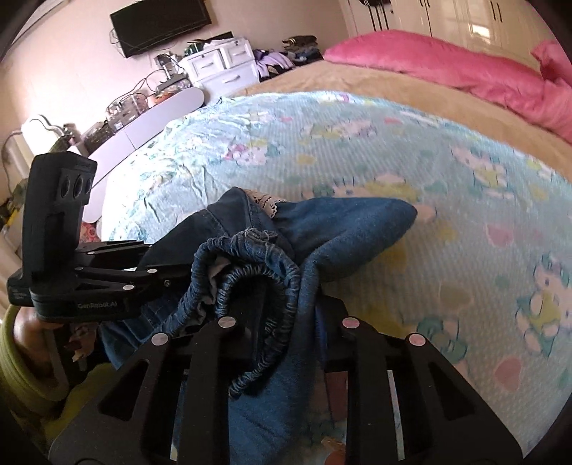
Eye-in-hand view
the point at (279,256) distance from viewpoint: 4 in
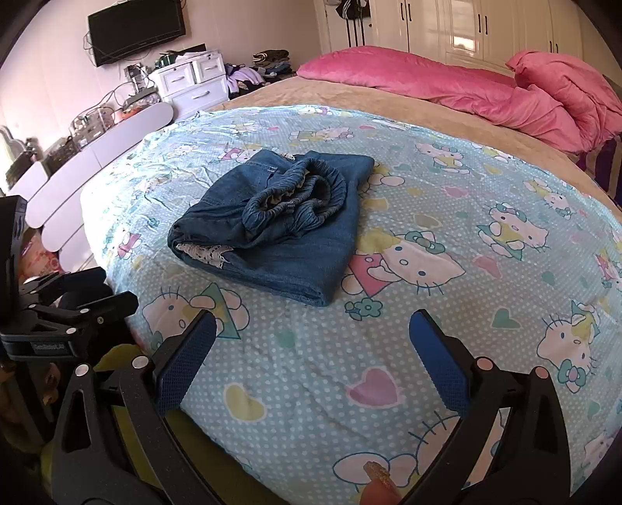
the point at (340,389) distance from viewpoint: 5 in
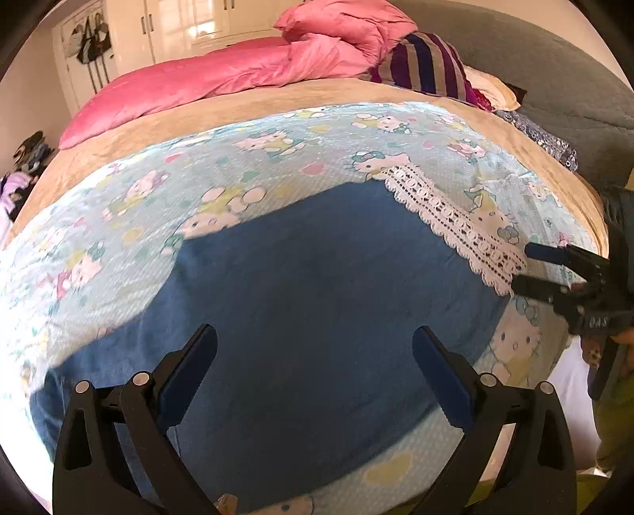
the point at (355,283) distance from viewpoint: 8 in
